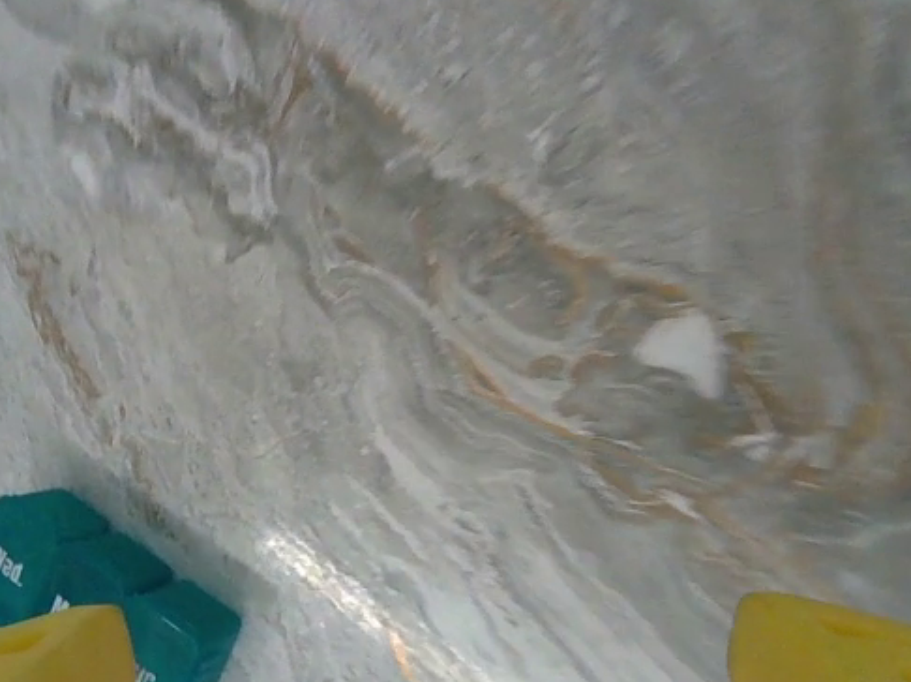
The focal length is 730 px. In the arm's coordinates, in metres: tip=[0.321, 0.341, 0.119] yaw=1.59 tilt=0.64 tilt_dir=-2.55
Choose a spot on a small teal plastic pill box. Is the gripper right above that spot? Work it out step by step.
Small teal plastic pill box: at (51, 555)
Where the gripper would land: (575, 526)
Offset right in the image ~ -0.152 m
Offset up in the image ~ -0.010 m
Image right, in the arm's axes = (cos(yaw), sin(yaw)) = (cos(1.59), sin(1.59)) = (-0.019, 1.000)
Image up, in the arm's axes = (-sin(yaw), cos(yaw)) = (-1.000, -0.019)
Move = offset right * image right + offset up * image up = -0.152 * (-0.019, 1.000) + (-0.010) * (-1.000, -0.019) = (0.013, -0.152) m
Target = tip + move = (0.321, 0.341) + (0.013, -0.152) = (0.334, 0.189) m
Distance to move = sqrt(0.013**2 + (-0.152)**2) = 0.153 m
Lined up (within 0.02 m)? 0.153 >= 0.02, so no
